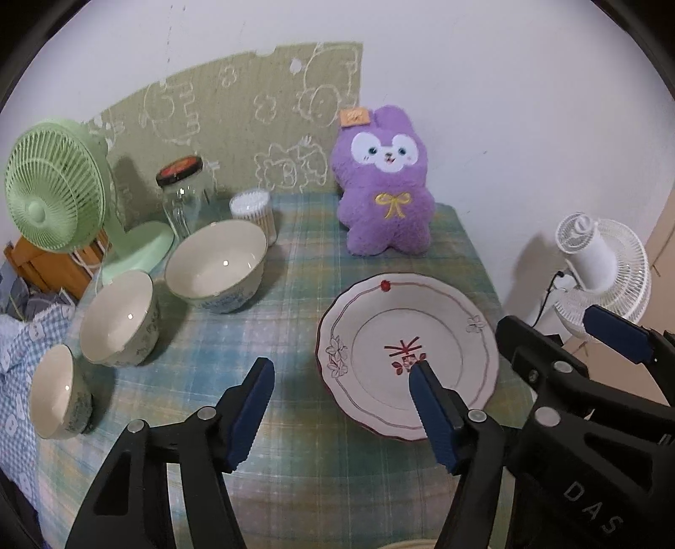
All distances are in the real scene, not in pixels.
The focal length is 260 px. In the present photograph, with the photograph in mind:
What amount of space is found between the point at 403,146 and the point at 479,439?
1.110ft

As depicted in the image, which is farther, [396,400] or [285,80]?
[285,80]

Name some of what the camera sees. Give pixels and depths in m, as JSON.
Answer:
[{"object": "checked tablecloth", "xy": [295, 296], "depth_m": 0.306}]

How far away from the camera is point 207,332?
27.5 cm

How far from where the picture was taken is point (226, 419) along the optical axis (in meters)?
0.072

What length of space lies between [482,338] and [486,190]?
13.52 inches

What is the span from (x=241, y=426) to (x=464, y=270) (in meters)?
0.337

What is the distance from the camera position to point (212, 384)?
234mm

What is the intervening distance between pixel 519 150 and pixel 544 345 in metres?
0.473

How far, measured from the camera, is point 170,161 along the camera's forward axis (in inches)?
14.04

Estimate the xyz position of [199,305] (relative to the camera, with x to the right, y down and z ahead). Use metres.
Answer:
(-0.142, 0.012, 0.235)

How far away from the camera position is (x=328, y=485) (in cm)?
17.6

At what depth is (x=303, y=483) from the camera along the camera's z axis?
17.7cm

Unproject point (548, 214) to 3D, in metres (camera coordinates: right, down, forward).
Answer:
(0.493, -0.189, 0.446)

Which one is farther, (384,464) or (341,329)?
(341,329)

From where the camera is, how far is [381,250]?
1.113 feet

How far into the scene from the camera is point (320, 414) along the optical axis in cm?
21.9

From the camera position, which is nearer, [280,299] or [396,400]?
[396,400]
